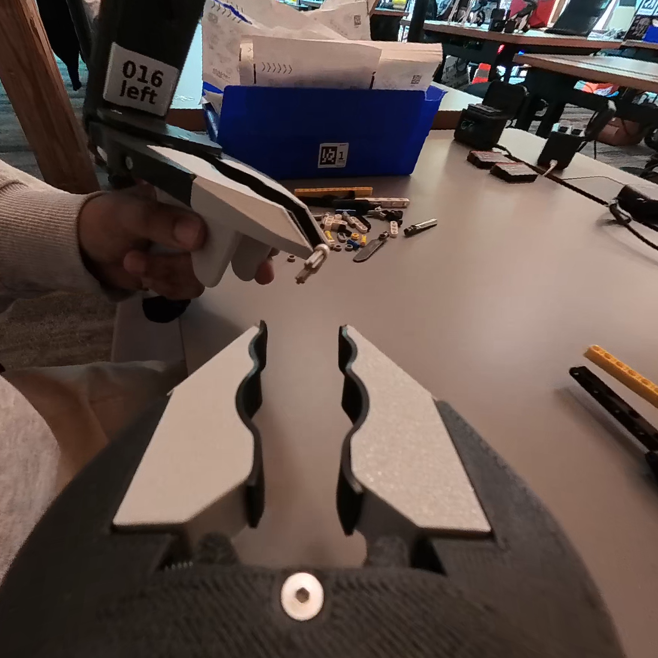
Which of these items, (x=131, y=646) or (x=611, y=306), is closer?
(x=131, y=646)

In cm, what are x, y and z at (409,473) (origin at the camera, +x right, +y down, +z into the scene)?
(1.7, 3.1, 7.2)

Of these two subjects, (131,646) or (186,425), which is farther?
(186,425)

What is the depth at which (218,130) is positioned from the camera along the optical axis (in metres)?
0.416

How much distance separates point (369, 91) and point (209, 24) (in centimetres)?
20.0

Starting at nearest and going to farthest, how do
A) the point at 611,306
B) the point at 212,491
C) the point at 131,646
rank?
the point at 131,646 → the point at 212,491 → the point at 611,306

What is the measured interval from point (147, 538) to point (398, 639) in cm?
4.3

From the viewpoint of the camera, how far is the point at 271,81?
1.372 ft

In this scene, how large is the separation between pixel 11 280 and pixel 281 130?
0.336m

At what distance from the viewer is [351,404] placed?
0.107 metres

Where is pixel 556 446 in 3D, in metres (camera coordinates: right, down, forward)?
(0.137, 0.073, 0.216)

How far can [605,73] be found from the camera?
1641 mm

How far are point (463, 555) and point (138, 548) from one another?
0.056 meters

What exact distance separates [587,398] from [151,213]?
12.00 inches

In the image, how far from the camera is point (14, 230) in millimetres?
210

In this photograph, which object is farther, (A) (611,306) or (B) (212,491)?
(A) (611,306)

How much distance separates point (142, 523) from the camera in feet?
0.190

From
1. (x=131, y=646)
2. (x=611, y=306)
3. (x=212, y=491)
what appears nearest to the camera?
(x=131, y=646)

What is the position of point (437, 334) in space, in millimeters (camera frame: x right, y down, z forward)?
(84, 6, 283)

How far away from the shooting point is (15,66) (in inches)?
49.76

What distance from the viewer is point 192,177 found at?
0.164m

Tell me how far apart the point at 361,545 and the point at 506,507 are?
0.385ft

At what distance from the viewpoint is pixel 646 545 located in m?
0.177
